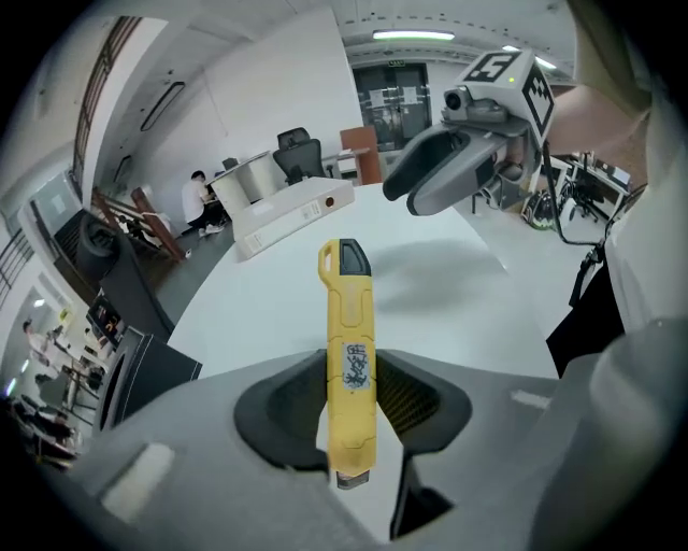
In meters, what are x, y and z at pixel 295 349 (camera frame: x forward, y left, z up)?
(0.177, 0.062, -0.094)

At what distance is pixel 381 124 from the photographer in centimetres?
325.6

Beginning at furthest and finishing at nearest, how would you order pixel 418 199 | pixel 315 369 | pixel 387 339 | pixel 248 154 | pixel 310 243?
pixel 248 154, pixel 310 243, pixel 387 339, pixel 418 199, pixel 315 369

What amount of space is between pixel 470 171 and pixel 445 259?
0.515 feet

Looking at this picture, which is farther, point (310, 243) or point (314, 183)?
point (314, 183)

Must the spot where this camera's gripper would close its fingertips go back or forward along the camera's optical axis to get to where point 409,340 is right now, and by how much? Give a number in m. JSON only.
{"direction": "forward", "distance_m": 0.050}

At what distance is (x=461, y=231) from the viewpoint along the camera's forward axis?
26.1 centimetres

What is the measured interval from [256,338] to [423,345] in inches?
8.20

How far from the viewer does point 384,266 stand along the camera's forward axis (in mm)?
243

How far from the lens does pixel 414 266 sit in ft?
0.756

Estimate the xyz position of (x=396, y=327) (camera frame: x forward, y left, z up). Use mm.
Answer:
(173, -55, -65)

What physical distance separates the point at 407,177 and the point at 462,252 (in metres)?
0.159

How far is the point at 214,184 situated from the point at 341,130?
1914mm

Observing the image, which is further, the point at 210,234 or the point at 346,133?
the point at 210,234

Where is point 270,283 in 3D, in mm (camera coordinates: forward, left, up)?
(267, 134, -23)

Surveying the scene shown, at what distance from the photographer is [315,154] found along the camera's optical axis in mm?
1485

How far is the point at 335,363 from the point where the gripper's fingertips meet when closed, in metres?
0.027

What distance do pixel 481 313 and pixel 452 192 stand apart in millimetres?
146

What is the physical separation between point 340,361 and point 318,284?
0.540ft

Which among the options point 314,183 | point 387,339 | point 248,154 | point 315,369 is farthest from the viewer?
point 248,154

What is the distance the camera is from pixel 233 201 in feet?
6.742

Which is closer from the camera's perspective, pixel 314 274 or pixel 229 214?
pixel 314 274

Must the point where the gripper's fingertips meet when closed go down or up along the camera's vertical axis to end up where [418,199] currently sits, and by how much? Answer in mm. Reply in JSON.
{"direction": "up", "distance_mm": 108}

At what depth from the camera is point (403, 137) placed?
342.6 cm

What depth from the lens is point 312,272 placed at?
26.5 cm

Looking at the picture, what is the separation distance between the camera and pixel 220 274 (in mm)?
322

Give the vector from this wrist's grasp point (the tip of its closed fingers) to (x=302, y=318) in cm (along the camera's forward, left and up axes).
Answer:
(9.7, 6.7, -1.0)
